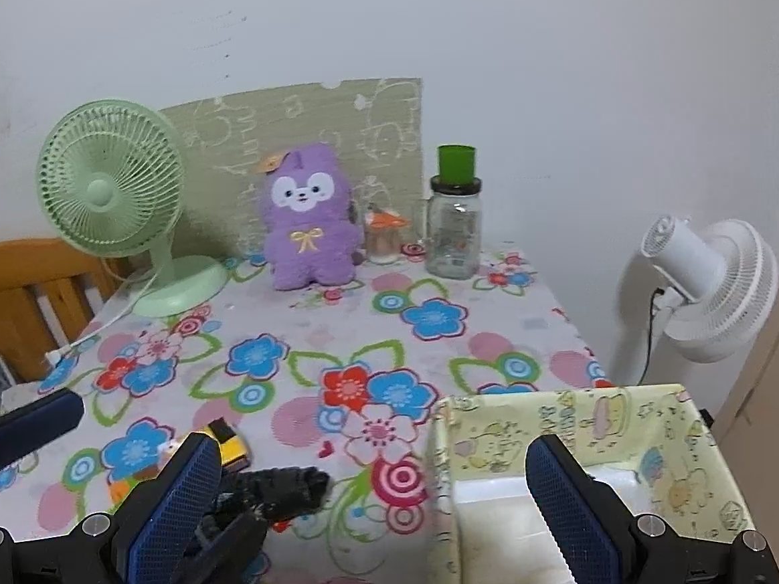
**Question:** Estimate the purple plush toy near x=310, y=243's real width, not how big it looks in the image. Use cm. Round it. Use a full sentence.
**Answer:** The estimated width of the purple plush toy near x=310, y=243 is 12 centimetres.

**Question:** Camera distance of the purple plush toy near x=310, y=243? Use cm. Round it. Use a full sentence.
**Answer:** The camera is separated from the purple plush toy near x=310, y=243 by 57 centimetres.

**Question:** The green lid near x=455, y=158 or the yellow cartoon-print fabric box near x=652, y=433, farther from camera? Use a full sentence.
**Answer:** In this photo, of the green lid near x=455, y=158 and the yellow cartoon-print fabric box near x=652, y=433, the more distant one is the green lid.

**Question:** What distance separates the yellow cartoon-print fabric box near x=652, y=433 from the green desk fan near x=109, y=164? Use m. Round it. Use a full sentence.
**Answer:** The distance of the yellow cartoon-print fabric box near x=652, y=433 from the green desk fan near x=109, y=164 is about 0.62 metres.

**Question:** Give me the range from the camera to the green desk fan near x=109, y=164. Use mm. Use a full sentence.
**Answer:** From the lens, the green desk fan near x=109, y=164 is about 391 millimetres away.

